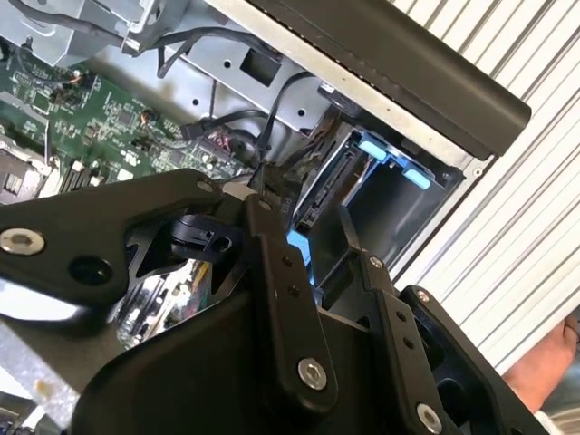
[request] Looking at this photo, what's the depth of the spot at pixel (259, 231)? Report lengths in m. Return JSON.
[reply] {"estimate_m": 0.102}
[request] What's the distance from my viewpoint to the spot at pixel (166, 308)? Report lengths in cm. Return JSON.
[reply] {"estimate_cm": 39.4}
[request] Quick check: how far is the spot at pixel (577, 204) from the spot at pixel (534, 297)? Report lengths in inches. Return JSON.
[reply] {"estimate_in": 4.6}
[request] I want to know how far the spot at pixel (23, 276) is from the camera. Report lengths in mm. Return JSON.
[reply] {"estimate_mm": 58}
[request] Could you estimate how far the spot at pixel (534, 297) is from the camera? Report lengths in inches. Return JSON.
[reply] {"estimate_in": 16.2}
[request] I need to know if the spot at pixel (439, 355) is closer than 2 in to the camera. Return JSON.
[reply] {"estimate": false}
